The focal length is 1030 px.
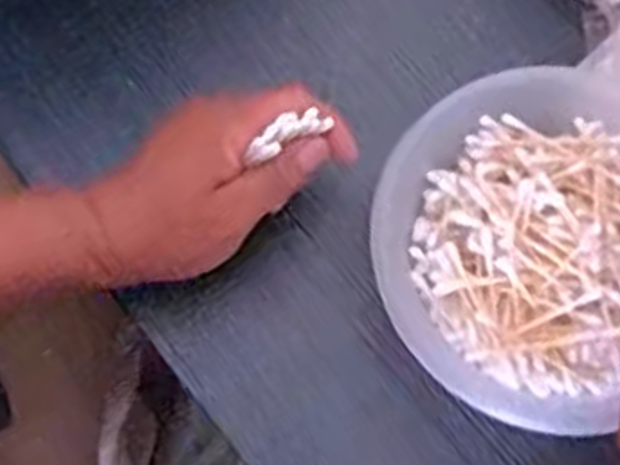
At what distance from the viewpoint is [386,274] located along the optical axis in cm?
48.2

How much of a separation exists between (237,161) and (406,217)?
0.09 m

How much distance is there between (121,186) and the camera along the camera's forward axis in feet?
1.56

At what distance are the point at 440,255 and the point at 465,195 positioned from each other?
0.105 ft

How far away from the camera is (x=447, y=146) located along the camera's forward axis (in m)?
0.50

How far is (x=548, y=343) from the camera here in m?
0.46

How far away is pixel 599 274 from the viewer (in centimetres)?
45.7

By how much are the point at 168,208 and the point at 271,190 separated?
48 millimetres

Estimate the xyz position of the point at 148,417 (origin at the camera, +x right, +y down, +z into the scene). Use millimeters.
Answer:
(-138, 157, 897)

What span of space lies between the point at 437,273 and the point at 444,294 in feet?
0.03

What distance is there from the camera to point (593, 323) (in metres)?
0.46

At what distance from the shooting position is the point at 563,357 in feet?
1.54

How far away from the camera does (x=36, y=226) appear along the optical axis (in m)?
0.47

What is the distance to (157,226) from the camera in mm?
468

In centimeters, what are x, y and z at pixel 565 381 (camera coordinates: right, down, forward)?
(11.6, 6.7, 47.3)

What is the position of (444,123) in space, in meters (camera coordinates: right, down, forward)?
(0.065, -0.053, 0.490)
